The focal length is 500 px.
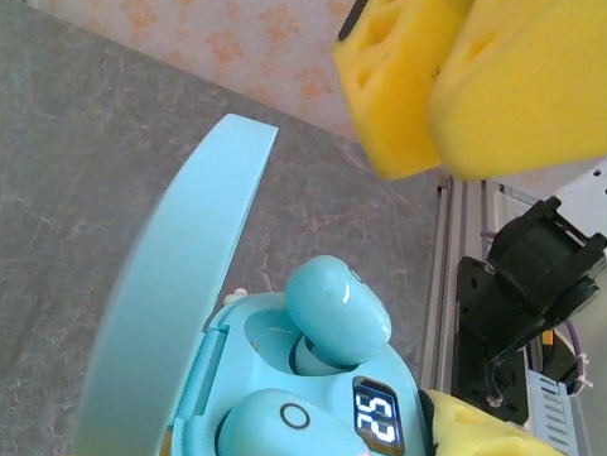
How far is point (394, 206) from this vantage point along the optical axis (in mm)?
625

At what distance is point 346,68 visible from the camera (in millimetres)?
108

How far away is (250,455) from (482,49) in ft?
0.222

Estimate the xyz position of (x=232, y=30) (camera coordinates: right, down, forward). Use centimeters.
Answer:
(-10.2, -28.4, 72.4)

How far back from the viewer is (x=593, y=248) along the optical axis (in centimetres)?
38.1

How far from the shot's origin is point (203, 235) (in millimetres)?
62

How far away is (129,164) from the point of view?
21.04 inches

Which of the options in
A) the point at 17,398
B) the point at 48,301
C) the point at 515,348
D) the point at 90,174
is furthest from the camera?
the point at 90,174

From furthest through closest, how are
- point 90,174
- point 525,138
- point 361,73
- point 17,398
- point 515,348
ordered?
point 90,174
point 515,348
point 17,398
point 361,73
point 525,138

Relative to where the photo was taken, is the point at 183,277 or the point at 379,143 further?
the point at 379,143

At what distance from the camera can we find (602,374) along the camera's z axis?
514 millimetres

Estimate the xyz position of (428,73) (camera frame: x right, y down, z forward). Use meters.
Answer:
(0.025, -0.031, 0.102)

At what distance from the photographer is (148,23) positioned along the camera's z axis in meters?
0.753

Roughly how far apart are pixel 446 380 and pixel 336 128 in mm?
443

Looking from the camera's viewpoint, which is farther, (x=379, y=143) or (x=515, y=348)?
(x=515, y=348)

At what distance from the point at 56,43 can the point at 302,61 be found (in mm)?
339

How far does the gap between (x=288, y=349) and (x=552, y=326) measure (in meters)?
0.409

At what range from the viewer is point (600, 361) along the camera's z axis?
0.527 meters

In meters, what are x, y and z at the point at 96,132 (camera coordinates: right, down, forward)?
(-0.234, -0.108, 0.558)

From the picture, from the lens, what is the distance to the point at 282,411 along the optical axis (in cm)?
6.5

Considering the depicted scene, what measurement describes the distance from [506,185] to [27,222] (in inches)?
25.03

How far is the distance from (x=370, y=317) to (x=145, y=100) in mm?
612

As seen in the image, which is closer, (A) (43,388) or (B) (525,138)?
(B) (525,138)
